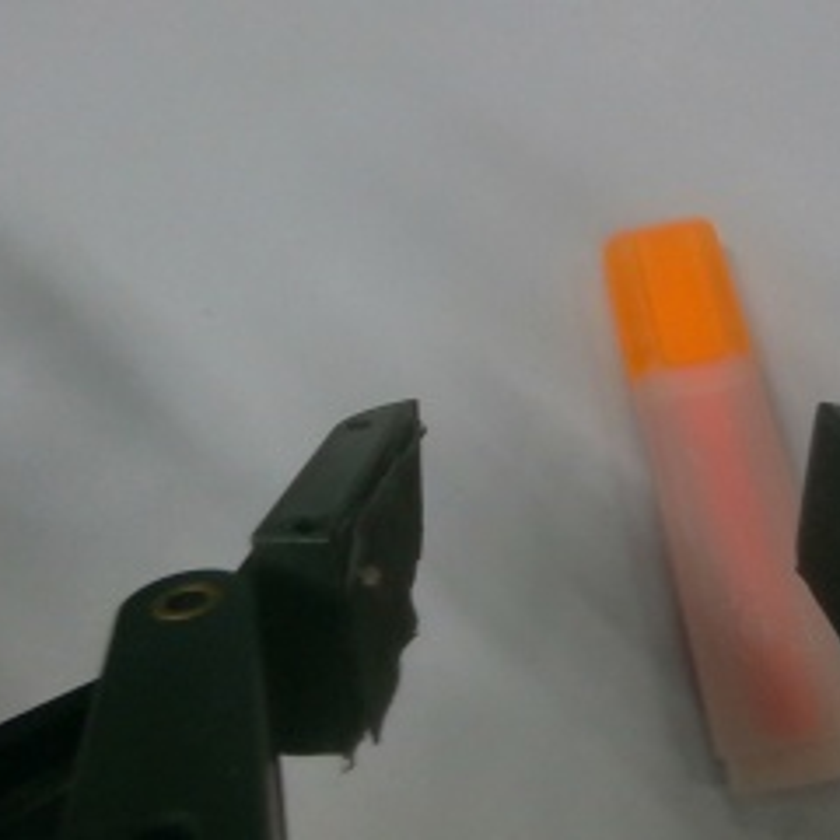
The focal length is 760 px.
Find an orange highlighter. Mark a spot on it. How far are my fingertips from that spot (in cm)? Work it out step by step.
Where the fingertips would meet: pixel (597, 463), depth ≈ 11.2 cm
Orange highlighter: pixel (715, 526), depth ≈ 14.5 cm
Forward = object depth - fingertip depth = 14.5 - 11.2 = 3.3 cm
Right of the fingertips ≈ 2.5 cm
Down from the fingertips ≈ 1.4 cm
Distance = sqrt(forward^2 + right^2 + down^2) = sqrt(3.3^2 + 2.5^2 + 1.4^2) = 4.4 cm
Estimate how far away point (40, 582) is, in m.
0.168
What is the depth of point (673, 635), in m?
0.152
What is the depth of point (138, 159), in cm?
20.5
